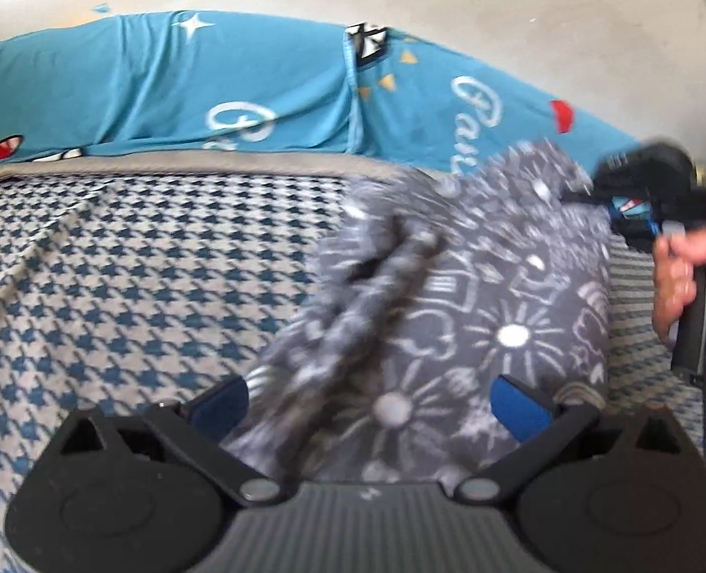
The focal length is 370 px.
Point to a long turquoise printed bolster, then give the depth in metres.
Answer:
[171, 92], 0.325 metres

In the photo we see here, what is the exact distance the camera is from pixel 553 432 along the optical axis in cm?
7.3

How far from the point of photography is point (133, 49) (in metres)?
0.287

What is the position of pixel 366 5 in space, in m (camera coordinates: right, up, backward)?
(0.012, 0.371, -0.393)

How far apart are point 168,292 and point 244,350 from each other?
2.76 inches

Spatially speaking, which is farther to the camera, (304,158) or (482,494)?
(304,158)

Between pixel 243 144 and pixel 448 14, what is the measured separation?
34.7 centimetres

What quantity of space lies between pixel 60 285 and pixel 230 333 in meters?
0.136

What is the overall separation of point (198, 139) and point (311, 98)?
5.02 inches

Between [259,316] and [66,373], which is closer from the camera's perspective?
[66,373]

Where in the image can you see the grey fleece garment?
(487, 307)

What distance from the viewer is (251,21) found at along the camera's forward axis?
0.322 metres

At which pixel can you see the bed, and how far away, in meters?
[126, 267], 0.235 meters

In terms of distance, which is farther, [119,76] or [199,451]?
[119,76]

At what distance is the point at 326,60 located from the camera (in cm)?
35.4

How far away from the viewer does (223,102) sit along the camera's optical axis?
347mm

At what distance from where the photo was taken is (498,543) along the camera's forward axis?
0.146 feet

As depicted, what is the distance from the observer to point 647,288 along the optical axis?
399mm

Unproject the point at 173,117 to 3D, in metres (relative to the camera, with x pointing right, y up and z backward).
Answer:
(-0.193, 0.179, -0.338)

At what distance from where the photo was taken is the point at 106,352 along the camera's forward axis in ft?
0.607
